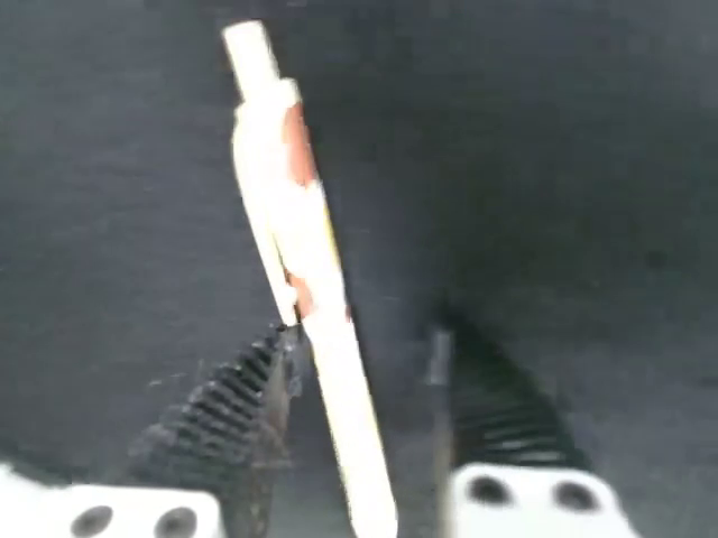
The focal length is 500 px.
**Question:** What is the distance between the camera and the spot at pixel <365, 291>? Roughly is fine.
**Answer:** Somewhere near 11 cm.

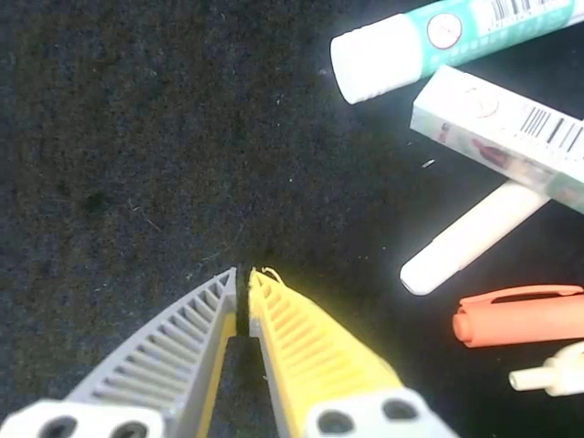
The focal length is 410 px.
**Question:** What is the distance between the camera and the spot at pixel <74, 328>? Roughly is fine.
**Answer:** Somewhere near 15 cm.

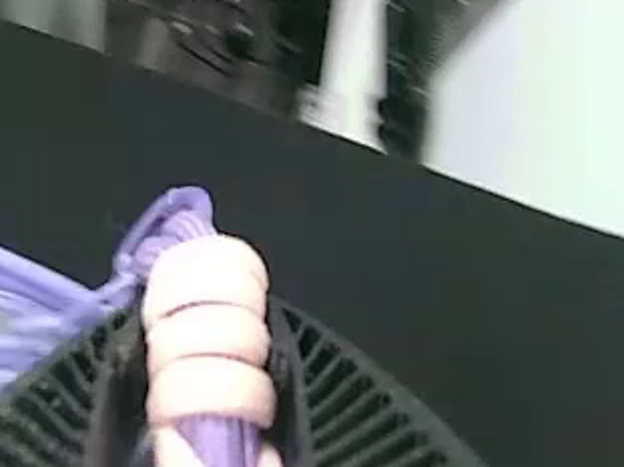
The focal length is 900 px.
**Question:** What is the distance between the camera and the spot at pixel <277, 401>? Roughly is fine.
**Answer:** Somewhere near 12 cm.

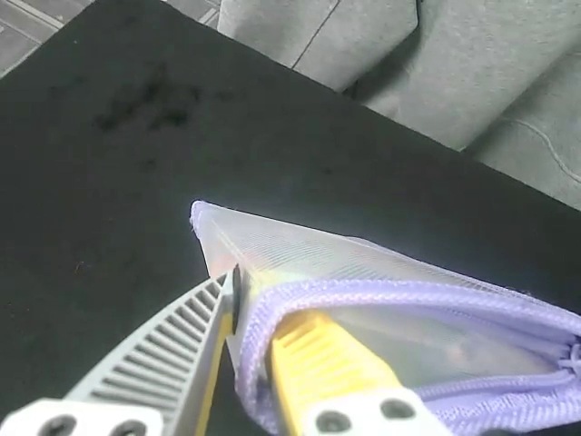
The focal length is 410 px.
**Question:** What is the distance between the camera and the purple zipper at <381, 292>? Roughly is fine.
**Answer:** Somewhere near 12 cm.

